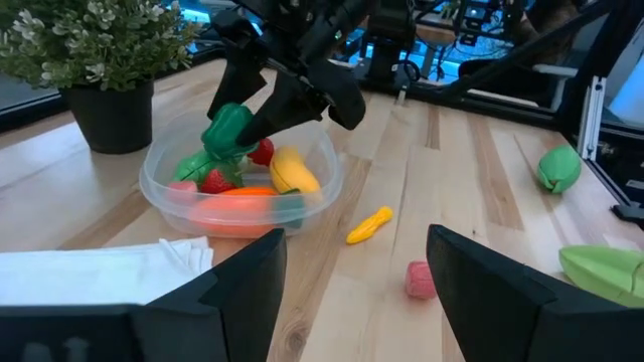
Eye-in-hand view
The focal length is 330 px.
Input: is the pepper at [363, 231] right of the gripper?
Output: yes
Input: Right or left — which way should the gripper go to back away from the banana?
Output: right
